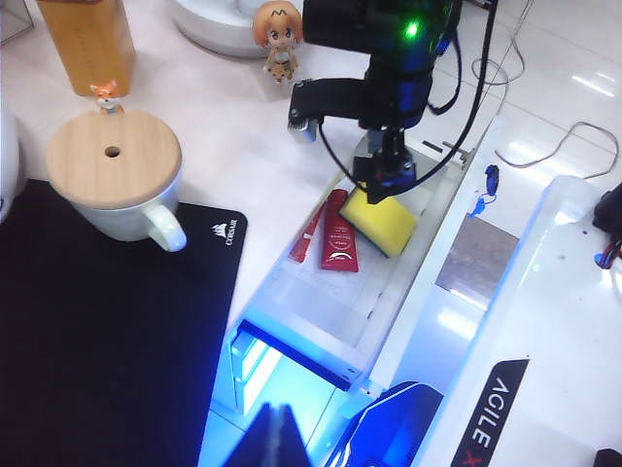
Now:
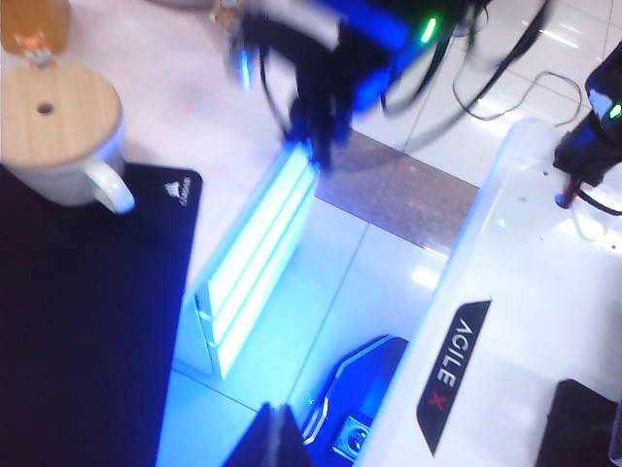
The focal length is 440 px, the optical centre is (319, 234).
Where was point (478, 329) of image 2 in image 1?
[515, 388]
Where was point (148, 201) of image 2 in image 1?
[196, 240]
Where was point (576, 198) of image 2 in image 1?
[616, 259]
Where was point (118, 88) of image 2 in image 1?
[174, 132]
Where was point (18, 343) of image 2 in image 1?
[67, 372]
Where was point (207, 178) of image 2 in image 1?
[252, 220]
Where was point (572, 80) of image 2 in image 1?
[609, 131]
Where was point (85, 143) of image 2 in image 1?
[146, 186]
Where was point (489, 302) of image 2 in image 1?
[527, 361]
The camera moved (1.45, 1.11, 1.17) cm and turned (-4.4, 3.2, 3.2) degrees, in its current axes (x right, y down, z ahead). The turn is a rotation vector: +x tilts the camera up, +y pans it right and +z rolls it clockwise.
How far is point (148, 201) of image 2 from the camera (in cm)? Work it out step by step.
Same point in image 1: (196, 240)
Lens distortion: small
Without the rotation = (196, 240) rotated by (4.4, -3.2, -3.2) degrees = (168, 214)
Shift in x = 168 - 148 = 20 px
Pixels from centre = 168 - 319 = -151 px
Depth = (focal length * move right - pixels from centre * move ahead) / shift = (440 * 1.45 - (-151) * 1.17) / 20 = (638 - (-176.67)) / 20 = 814.67 / 20 = 40.7 cm
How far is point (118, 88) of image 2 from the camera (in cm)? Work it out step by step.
Same point in image 1: (174, 132)
Lens distortion: small
Without the rotation = (174, 132) rotated by (4.4, -3.2, -3.2) degrees = (136, 103)
Shift in x = 136 - 118 = 18 px
Pixels from centre = 136 - 319 = -183 px
Depth = (focal length * move right - pixels from centre * move ahead) / shift = (440 * 1.45 - (-183) * 1.17) / 18 = (638 - (-214.11)) / 18 = 852.11 / 18 = 47.3 cm
